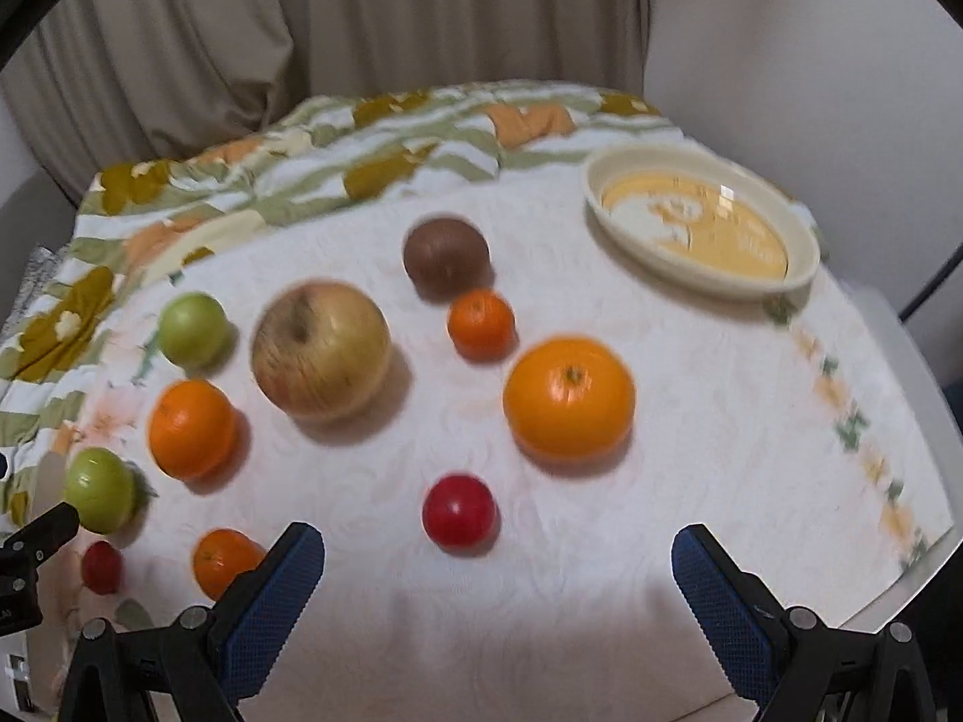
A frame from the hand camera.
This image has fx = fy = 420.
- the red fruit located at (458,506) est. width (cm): 3.1
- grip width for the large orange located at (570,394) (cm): 5.7
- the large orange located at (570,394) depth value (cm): 16.4
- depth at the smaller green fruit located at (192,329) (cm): 20.8
